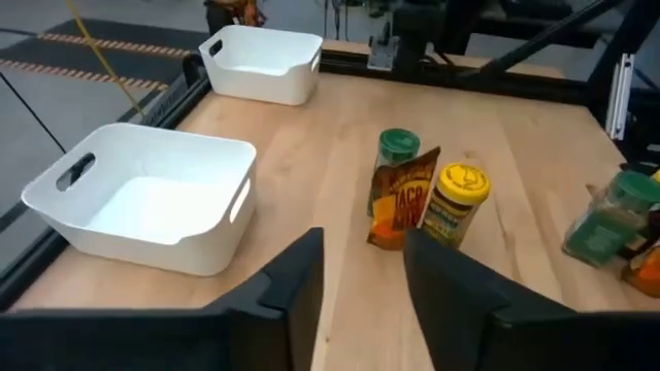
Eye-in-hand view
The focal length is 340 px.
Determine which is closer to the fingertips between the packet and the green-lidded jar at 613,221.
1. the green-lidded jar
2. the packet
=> 2.
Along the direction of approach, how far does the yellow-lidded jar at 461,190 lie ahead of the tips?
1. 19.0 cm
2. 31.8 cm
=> 1.
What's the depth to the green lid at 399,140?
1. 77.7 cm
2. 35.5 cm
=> 2.
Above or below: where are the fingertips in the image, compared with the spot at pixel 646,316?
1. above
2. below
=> 1.
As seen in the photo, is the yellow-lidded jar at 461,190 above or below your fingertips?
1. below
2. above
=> 2.
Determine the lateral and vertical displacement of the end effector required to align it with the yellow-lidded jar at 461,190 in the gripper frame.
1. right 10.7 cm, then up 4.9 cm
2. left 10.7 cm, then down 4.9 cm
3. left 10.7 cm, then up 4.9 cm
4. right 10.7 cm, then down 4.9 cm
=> 4.
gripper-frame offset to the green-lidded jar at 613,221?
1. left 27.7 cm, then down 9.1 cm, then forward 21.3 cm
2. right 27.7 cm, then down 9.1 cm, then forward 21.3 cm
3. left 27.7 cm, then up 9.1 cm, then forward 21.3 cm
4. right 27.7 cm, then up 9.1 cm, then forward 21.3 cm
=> 2.
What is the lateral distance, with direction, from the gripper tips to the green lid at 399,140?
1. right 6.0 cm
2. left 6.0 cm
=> 1.
